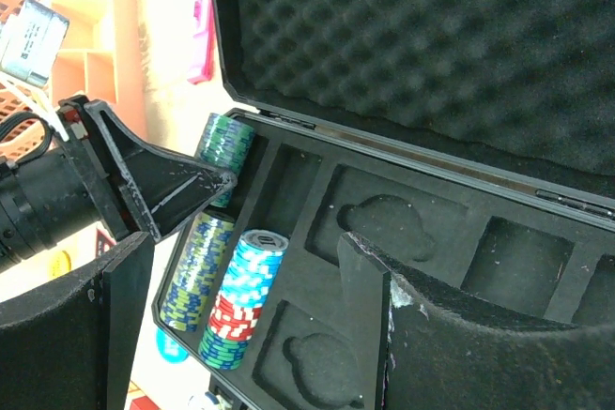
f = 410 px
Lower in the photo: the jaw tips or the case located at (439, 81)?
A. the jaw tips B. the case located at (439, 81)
A. the jaw tips
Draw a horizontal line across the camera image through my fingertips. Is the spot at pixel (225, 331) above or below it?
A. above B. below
B. below
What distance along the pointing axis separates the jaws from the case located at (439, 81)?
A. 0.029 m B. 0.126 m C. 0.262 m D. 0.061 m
B. 0.126 m
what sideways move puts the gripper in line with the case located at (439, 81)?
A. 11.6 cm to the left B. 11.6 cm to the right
B. 11.6 cm to the right
